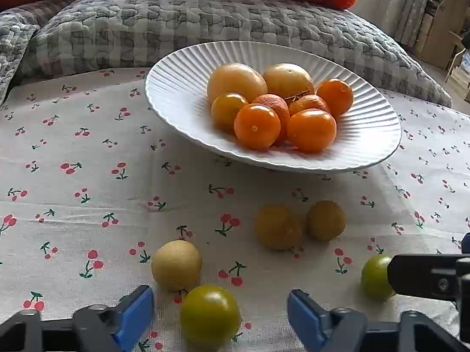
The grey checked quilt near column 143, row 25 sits 306 mm from the camera.
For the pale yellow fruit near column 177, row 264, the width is 26 mm.
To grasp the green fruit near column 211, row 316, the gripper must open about 29 mm.
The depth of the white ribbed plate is 238 mm.
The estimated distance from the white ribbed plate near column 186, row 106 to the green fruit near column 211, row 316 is 165 mm.
